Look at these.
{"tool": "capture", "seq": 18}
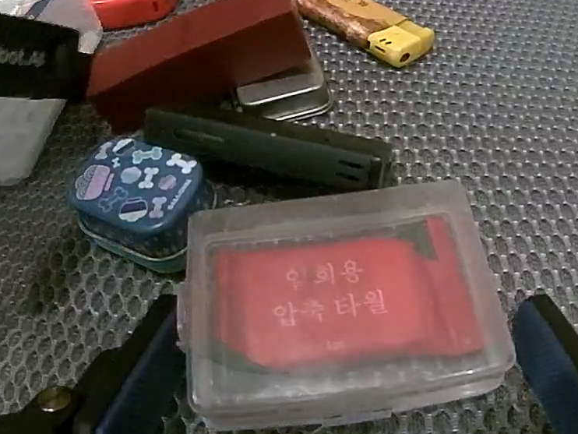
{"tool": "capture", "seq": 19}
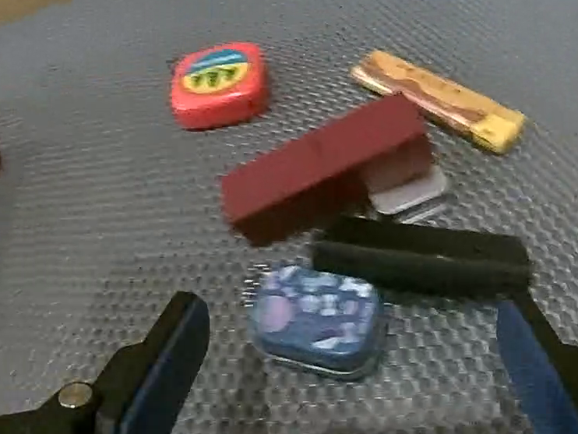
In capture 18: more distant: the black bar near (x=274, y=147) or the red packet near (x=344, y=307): The black bar
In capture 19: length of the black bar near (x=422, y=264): 73 mm
